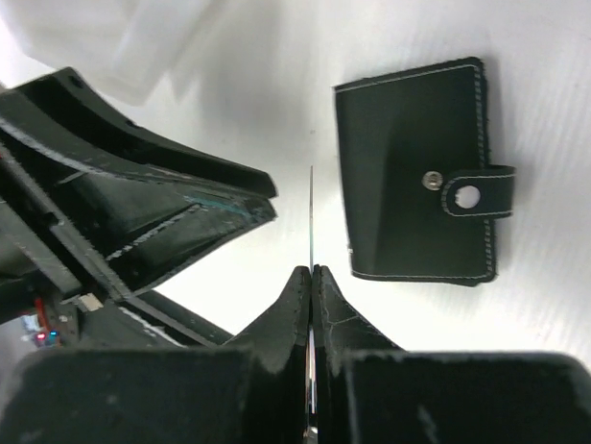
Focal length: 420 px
Along the camera's viewing axis, the surface at (x=571, y=52) is 6.4 inches out.
Measured from the camera, the farther of the surface at (x=8, y=229) and the surface at (x=343, y=338) is the surface at (x=8, y=229).
The Euclidean distance from the surface at (x=390, y=405) to the surface at (x=68, y=45) measures 11.4 inches.
Seen from the camera, the surface at (x=57, y=309) lies at a depth of 18.5 inches.
Between the surface at (x=58, y=74) and the surface at (x=390, y=405), the one lying at greater depth is the surface at (x=58, y=74).
